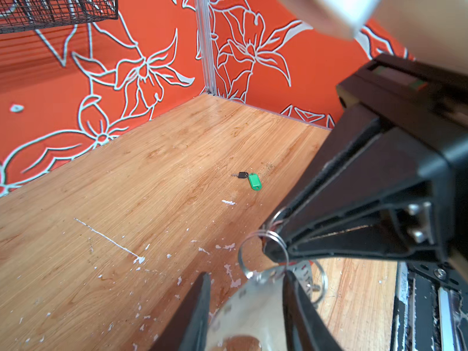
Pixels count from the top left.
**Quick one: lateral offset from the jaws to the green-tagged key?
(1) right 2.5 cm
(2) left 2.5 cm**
(1) right 2.5 cm

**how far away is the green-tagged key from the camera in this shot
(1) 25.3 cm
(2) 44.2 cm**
(2) 44.2 cm

